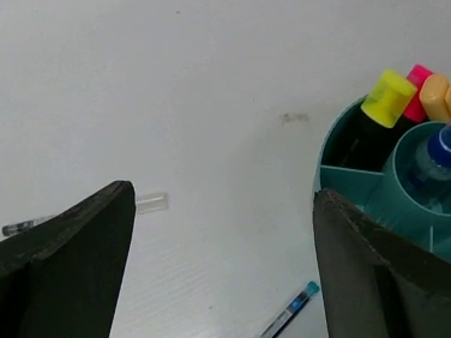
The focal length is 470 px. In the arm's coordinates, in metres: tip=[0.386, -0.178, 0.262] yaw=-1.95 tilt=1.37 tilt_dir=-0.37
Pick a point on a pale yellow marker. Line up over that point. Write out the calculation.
Pale yellow marker: pixel (440, 98)
Spot straight below the gripper: (246, 309)
Error right in the picture ≈ 0.125 m
Error up in the picture ≈ 0.106 m
Picture right, in the arm's axes = (cos(yaw), sin(yaw)) = (cos(-1.95), sin(-1.95)) = (-0.370, -0.929)
Picture up, in the arm's axes = (-sin(yaw), cos(yaw)) = (0.929, -0.370)
Move = error right * picture right + error up * picture up = 0.125 * (-0.370, -0.929) + 0.106 * (0.929, -0.370) = (0.052, -0.155) m
Goal = tip + move = (0.386, -0.178) + (0.052, -0.155) = (0.438, -0.333) m
Length of the move = sqrt(0.052^2 + (-0.155)^2) = 0.163 m
Lined up already (within 0.02 m)? 0.163 >= 0.02, so no
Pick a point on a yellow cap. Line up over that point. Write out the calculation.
Yellow cap: pixel (392, 92)
Spot straight below the gripper: (246, 309)
Error right in the picture ≈ 0.101 m
Error up in the picture ≈ 0.122 m
Picture right, in the arm's axes = (cos(yaw), sin(yaw)) = (cos(-1.95), sin(-1.95)) = (-0.370, -0.929)
Picture up, in the arm's axes = (-sin(yaw), cos(yaw)) = (0.929, -0.370)
Move = error right * picture right + error up * picture up = 0.101 * (-0.370, -0.929) + 0.122 * (0.929, -0.370) = (0.076, -0.139) m
Goal = tip + move = (0.386, -0.178) + (0.076, -0.139) = (0.462, -0.317) m
Length of the move = sqrt(0.076^2 + (-0.139)^2) = 0.158 m
Lined up already (within 0.02 m)? 0.158 >= 0.02, so no
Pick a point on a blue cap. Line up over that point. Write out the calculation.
Blue cap: pixel (449, 149)
Spot straight below the gripper: (246, 309)
Error right in the picture ≈ 0.121 m
Error up in the picture ≈ 0.069 m
Picture right, in the arm's axes = (cos(yaw), sin(yaw)) = (cos(-1.95), sin(-1.95)) = (-0.370, -0.929)
Picture up, in the arm's axes = (-sin(yaw), cos(yaw)) = (0.929, -0.370)
Move = error right * picture right + error up * picture up = 0.121 * (-0.370, -0.929) + 0.069 * (0.929, -0.370) = (0.019, -0.138) m
Goal = tip + move = (0.386, -0.178) + (0.019, -0.138) = (0.405, -0.316) m
Length of the move = sqrt(0.019^2 + (-0.138)^2) = 0.139 m
Lined up already (within 0.02 m)? 0.139 >= 0.02, so no
